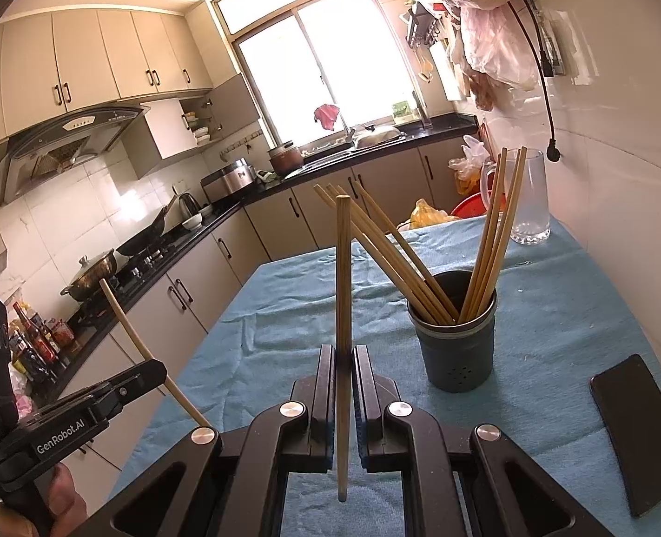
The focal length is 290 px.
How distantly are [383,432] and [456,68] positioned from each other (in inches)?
45.89

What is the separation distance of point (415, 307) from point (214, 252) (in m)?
1.357

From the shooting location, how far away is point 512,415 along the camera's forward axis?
19.9cm

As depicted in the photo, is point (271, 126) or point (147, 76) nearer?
point (147, 76)

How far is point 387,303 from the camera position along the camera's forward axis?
41.9 cm

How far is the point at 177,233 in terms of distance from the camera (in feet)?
5.195

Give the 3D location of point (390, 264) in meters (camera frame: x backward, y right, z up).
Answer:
(-0.247, 0.053, 0.003)

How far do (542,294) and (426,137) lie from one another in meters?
1.205

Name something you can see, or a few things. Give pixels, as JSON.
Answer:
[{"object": "black phone", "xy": [637, 431]}]

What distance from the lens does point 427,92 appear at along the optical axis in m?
1.512

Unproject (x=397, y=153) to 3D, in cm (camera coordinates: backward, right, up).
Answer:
(-134.9, 33.6, 59.2)

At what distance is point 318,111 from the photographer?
1.626 metres

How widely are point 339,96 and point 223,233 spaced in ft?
4.129

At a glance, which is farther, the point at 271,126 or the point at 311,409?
the point at 271,126

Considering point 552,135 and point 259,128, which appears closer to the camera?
point 552,135

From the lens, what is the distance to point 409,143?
130.7 cm

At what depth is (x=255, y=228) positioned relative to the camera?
1782 millimetres

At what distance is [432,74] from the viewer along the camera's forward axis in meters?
1.402
